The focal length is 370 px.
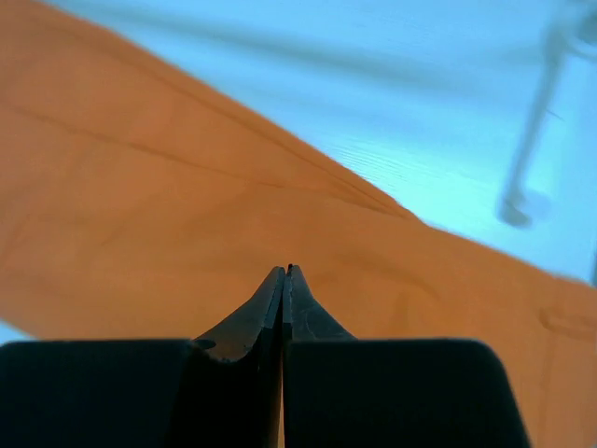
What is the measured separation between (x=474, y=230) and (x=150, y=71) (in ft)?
1.168

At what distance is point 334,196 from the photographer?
347mm

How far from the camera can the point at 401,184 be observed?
348mm

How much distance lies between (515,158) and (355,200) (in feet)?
0.512

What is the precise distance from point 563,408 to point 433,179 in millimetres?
229

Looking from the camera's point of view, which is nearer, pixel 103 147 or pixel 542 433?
pixel 542 433

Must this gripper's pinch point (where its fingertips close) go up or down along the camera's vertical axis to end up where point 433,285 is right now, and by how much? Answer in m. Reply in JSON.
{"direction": "down", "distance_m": 0.034}

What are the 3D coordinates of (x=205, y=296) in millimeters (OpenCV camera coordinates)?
(-88, 64, 341)

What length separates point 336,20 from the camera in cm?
37.3

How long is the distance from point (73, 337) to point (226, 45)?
0.323m

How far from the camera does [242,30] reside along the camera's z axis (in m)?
0.377

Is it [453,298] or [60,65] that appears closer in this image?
[453,298]

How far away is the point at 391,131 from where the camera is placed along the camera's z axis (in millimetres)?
356

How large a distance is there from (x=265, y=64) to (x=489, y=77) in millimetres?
221

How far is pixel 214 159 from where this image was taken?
0.357 meters

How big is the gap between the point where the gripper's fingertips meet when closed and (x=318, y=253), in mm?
192

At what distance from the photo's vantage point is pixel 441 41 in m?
0.365

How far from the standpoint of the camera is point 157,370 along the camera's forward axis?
1.26 inches

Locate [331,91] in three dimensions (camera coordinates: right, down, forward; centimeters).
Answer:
(3.1, -13.3, 36.4)

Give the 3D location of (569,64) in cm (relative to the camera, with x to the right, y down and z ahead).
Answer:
(24.8, -14.9, 33.6)

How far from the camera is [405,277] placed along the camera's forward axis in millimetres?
334

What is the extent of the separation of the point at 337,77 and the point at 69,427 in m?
0.378

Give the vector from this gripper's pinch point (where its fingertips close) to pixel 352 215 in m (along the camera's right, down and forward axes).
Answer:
(0.053, -0.030, 0.194)

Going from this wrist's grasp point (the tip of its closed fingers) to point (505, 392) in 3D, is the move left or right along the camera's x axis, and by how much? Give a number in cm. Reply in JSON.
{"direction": "right", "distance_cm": 2.3}
